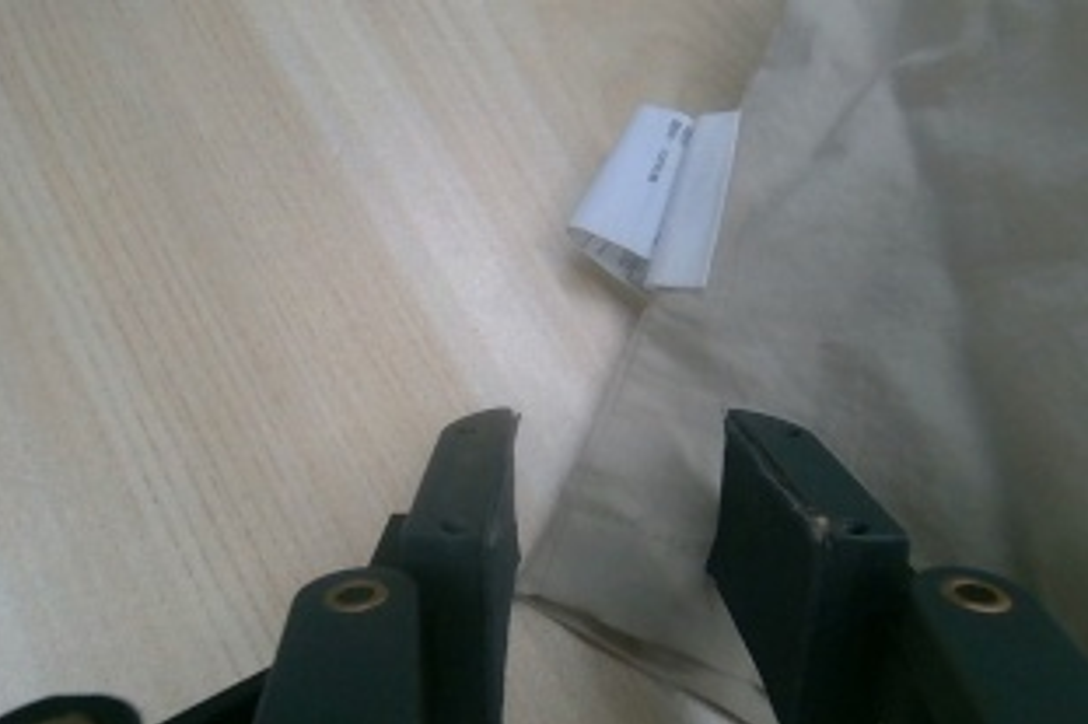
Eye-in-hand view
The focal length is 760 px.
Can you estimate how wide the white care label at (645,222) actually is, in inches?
0.9
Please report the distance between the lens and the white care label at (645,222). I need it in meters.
0.125
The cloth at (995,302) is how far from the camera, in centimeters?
9.6
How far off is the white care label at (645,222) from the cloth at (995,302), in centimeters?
5.3
